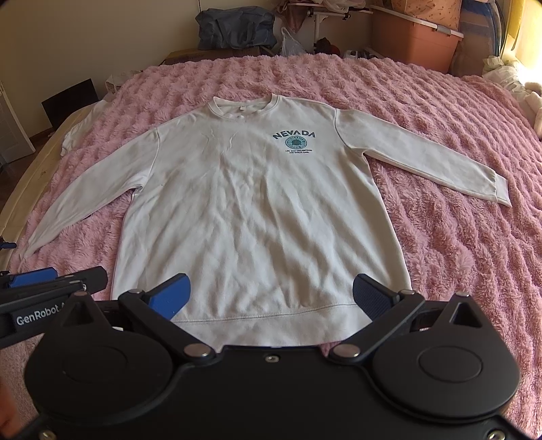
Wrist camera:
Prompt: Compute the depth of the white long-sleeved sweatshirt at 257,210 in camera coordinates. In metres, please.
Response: 0.439 m

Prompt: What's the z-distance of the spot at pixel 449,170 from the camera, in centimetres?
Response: 49.1 cm

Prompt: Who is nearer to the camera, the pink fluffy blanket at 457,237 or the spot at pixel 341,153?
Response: the pink fluffy blanket at 457,237

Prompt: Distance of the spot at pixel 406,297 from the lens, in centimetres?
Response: 8.3 cm

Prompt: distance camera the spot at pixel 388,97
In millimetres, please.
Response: 682 mm

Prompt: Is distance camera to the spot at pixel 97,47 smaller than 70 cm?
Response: no

